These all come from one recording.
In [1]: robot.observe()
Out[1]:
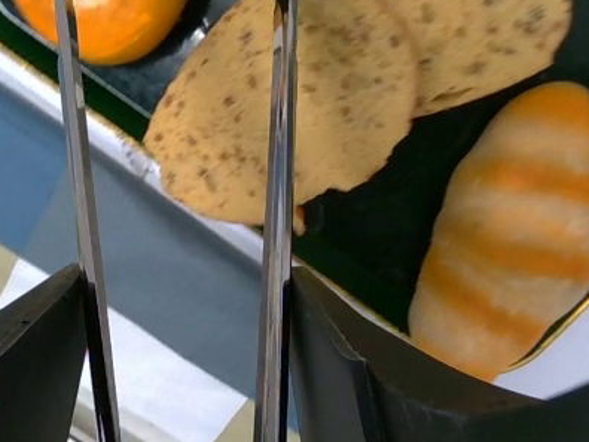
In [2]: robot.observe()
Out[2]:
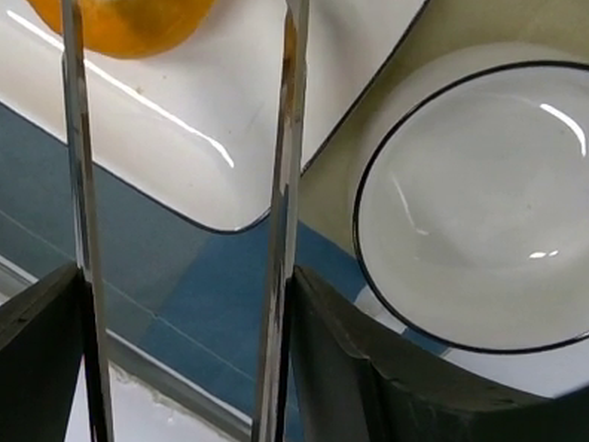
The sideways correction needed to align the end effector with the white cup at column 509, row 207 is 5 inches right.
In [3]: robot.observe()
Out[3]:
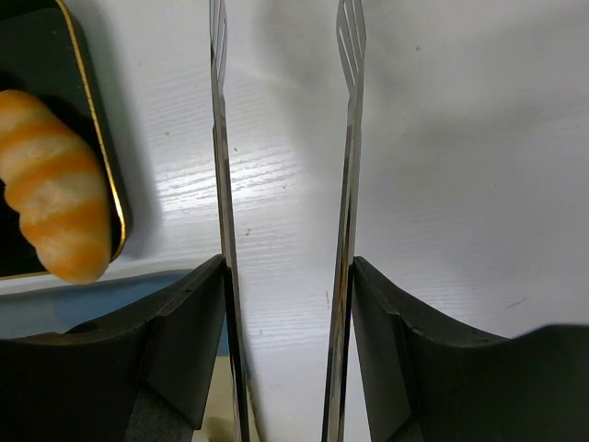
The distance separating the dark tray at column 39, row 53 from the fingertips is 9 inches.
